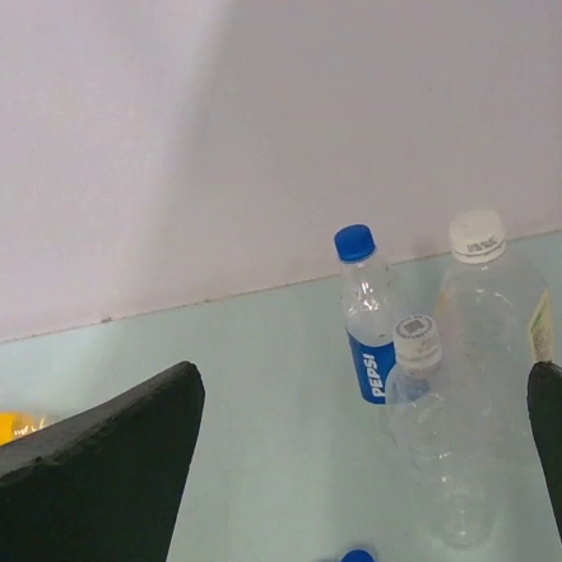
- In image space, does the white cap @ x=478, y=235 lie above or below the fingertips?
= above
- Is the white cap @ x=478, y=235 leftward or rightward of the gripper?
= right
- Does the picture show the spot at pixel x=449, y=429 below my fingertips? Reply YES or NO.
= YES
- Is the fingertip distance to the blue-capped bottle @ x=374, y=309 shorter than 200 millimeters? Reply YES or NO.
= NO
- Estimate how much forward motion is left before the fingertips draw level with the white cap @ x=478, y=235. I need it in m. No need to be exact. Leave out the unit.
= 0.20
